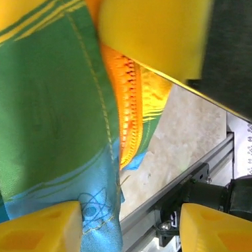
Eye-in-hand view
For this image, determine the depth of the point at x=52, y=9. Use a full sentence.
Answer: The range from the camera to the point at x=52, y=9 is 8cm.
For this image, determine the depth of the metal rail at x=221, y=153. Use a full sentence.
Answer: The range from the camera to the metal rail at x=221, y=153 is 61cm.
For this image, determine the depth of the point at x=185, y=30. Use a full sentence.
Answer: The range from the camera to the point at x=185, y=30 is 7cm.
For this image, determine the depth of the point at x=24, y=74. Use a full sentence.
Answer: The range from the camera to the point at x=24, y=74 is 9cm.
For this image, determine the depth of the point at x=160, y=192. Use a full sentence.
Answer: The range from the camera to the point at x=160, y=192 is 38cm.
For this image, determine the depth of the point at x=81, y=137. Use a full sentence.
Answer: The range from the camera to the point at x=81, y=137 is 9cm.
